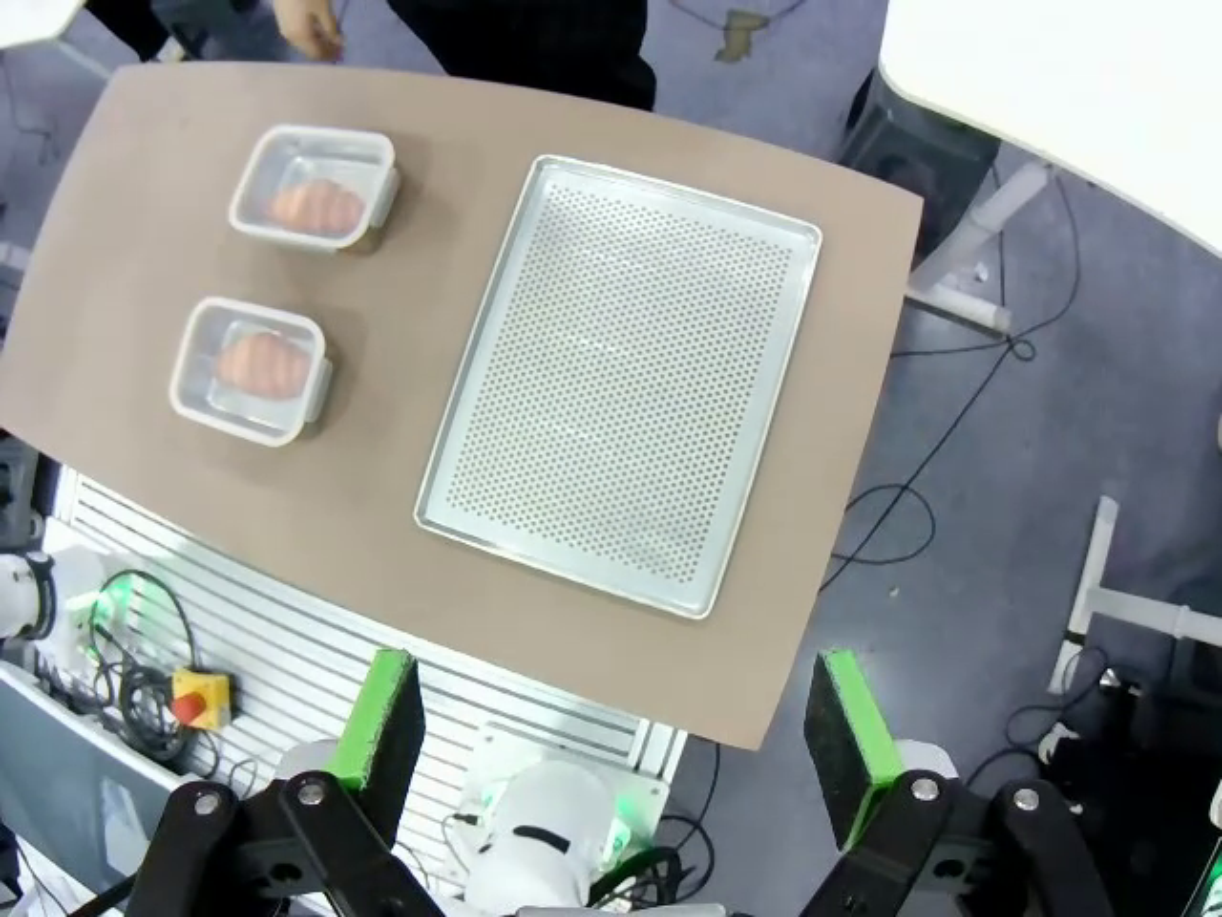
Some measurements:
How much is the width of the perforated metal tray? Answer: ~307mm
Give the depth of the perforated metal tray relative to the camera. Answer: ~669mm
